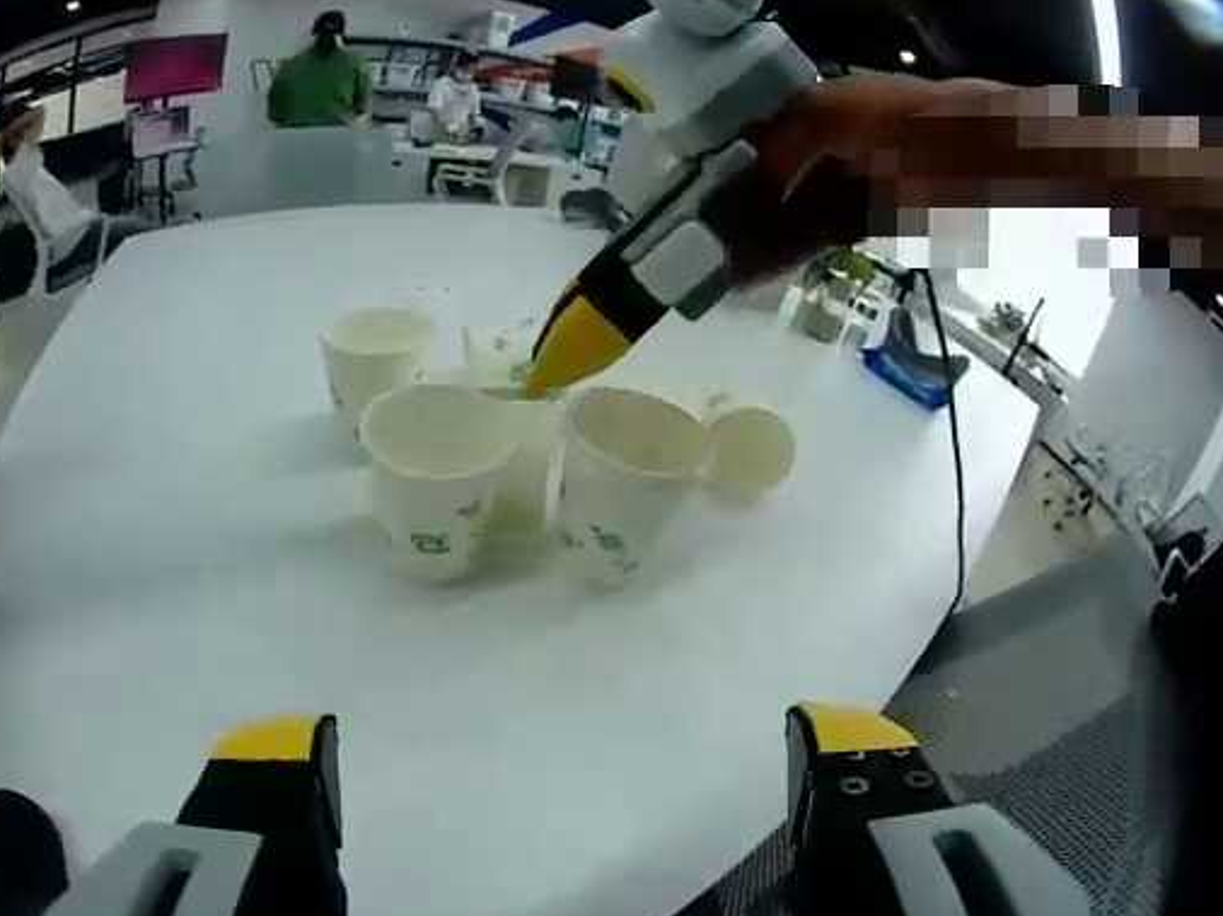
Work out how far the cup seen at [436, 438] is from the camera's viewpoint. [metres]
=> About 0.244 metres.
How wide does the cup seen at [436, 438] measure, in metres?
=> About 0.055 metres.
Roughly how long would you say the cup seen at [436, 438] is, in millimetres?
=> About 98 millimetres.
